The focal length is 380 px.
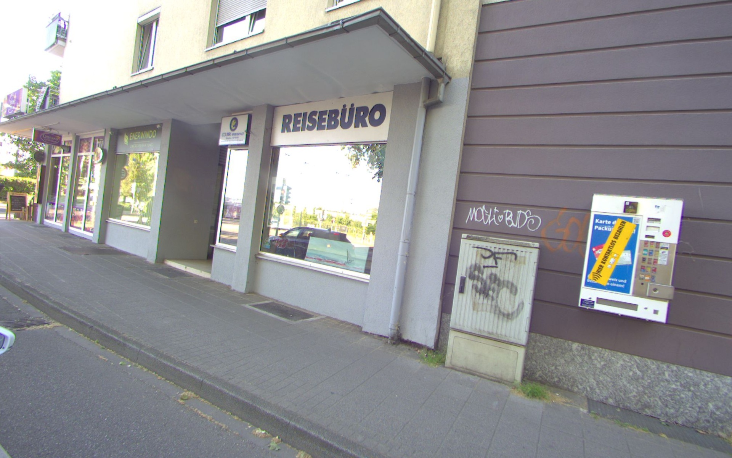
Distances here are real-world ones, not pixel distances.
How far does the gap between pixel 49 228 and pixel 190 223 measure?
814 centimetres

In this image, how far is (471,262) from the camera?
12.8 feet

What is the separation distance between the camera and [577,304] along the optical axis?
12.2ft

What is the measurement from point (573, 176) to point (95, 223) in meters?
12.1

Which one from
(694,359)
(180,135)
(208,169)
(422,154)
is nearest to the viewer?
(694,359)

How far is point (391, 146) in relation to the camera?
485 cm

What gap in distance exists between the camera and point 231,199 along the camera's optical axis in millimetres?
7198

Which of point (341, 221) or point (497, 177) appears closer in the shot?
point (497, 177)

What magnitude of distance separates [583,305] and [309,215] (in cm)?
756

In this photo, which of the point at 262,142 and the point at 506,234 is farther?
the point at 262,142

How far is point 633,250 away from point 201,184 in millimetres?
8742

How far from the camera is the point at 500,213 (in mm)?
4140

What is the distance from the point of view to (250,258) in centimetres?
646

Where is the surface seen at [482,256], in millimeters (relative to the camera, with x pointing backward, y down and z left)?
(-3883, 167, -1182)

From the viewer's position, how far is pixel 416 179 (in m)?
4.52

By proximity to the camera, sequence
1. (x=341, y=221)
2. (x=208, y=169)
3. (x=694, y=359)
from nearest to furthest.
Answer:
(x=694, y=359)
(x=208, y=169)
(x=341, y=221)

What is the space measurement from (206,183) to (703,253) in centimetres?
922

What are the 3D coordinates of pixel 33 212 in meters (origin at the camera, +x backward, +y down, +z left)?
(-15.69, -1.10, 13.94)

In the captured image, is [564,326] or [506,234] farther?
[506,234]

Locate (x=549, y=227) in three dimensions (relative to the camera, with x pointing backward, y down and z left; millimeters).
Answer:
(-3885, -119, -1878)

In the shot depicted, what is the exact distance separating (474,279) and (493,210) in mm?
824

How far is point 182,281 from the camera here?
698cm

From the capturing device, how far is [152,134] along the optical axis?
30.4ft
